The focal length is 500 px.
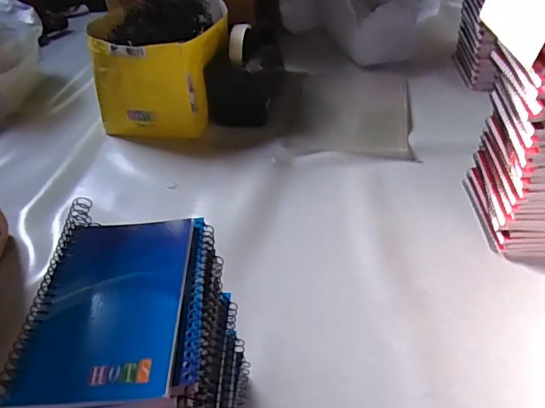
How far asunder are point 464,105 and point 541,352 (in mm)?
425

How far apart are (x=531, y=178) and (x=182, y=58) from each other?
447mm

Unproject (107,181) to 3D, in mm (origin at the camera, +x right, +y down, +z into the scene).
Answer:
(-216, -30, 657)

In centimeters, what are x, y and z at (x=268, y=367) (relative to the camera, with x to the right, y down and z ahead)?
(-0.3, 14.3, 43.7)

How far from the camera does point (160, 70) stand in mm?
667

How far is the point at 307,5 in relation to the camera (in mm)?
948

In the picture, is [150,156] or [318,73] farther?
[318,73]

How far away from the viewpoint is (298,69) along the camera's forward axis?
0.91 m

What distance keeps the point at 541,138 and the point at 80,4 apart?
1.10 m

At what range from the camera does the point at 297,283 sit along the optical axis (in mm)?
512

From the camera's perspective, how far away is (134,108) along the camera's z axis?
71.9 cm

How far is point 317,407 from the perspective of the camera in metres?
0.41

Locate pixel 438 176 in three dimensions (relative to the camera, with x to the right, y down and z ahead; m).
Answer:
(0.205, -0.034, 0.622)

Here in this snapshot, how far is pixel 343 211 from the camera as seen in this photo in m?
0.58

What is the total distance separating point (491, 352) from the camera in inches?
16.87

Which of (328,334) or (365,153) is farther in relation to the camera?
(365,153)

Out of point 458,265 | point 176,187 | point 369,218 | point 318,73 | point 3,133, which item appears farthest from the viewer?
point 318,73

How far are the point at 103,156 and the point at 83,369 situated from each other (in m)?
0.50

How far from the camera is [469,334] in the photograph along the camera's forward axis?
0.45 metres

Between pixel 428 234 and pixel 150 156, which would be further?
pixel 150 156

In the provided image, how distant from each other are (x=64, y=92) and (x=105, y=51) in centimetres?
26.4

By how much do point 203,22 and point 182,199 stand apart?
280 millimetres

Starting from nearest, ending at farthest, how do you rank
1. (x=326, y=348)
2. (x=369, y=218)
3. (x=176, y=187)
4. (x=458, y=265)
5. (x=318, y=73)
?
(x=326, y=348) < (x=458, y=265) < (x=369, y=218) < (x=176, y=187) < (x=318, y=73)
